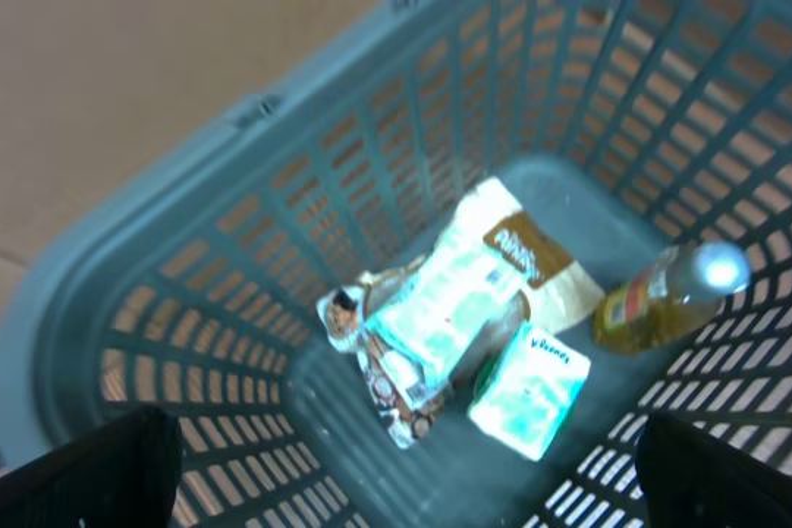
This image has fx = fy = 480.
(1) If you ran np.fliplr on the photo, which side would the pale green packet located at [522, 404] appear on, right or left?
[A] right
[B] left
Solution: [B]
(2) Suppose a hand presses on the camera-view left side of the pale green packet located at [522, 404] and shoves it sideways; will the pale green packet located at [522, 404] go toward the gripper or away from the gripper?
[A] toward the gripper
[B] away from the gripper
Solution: [B]
